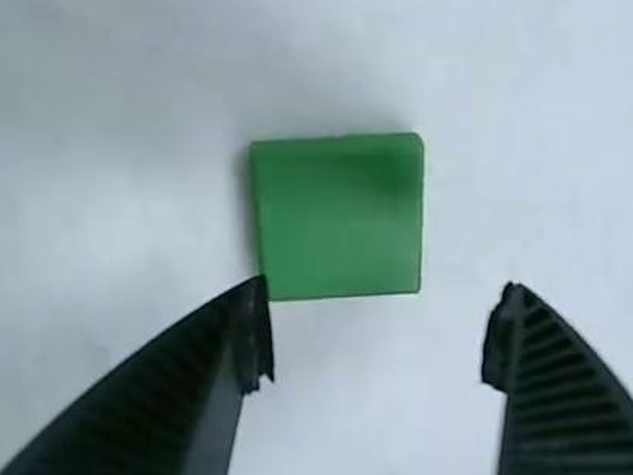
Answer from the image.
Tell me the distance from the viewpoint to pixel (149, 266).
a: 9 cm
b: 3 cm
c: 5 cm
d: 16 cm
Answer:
d
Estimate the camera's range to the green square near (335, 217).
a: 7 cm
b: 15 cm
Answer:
b
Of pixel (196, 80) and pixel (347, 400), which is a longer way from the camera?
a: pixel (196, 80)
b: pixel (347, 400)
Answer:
b
